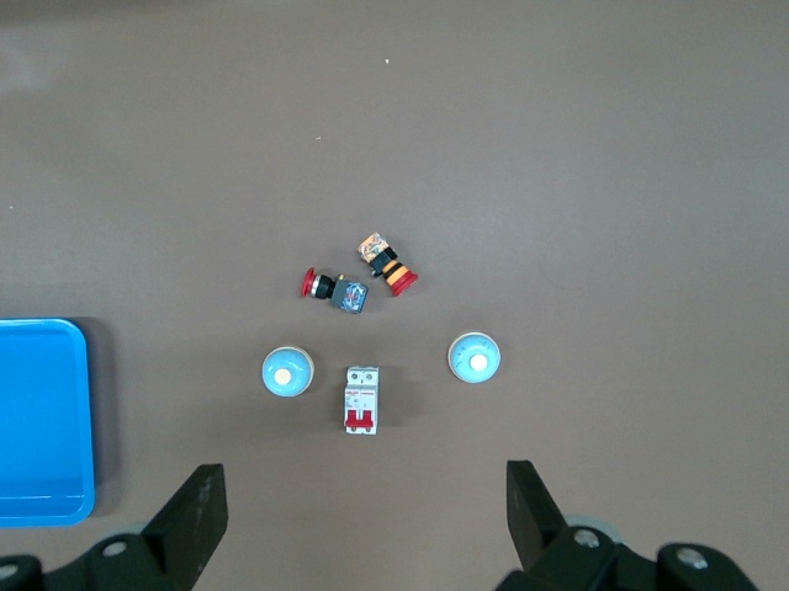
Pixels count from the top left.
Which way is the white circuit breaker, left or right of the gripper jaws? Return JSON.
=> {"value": "left"}
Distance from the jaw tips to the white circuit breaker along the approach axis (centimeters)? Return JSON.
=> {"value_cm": 39.7}
